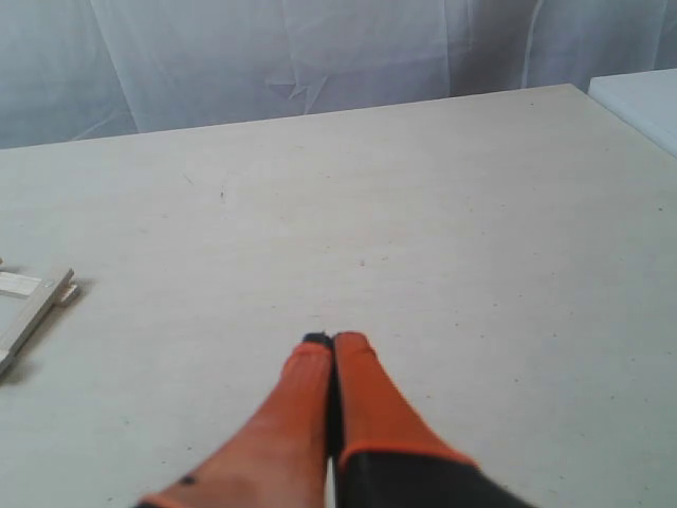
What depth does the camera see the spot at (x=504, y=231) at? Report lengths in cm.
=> Around 43.7 centimetres
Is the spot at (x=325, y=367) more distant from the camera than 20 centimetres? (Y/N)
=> N
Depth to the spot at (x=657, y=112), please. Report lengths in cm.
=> Around 58.0 centimetres
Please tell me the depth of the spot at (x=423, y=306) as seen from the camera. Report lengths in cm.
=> Around 37.0 centimetres
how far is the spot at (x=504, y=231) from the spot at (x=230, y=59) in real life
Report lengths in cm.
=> Around 49.3 centimetres
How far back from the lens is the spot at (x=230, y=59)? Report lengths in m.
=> Around 0.748 metres
